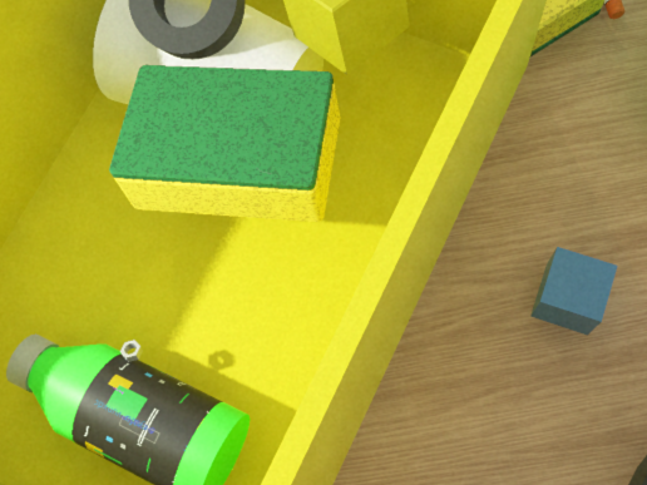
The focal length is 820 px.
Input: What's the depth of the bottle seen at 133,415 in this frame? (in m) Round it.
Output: 0.42 m
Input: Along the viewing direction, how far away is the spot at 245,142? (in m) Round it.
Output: 0.40 m
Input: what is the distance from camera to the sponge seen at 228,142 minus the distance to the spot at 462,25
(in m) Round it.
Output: -0.10 m
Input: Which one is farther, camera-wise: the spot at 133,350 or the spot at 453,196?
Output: The spot at 133,350
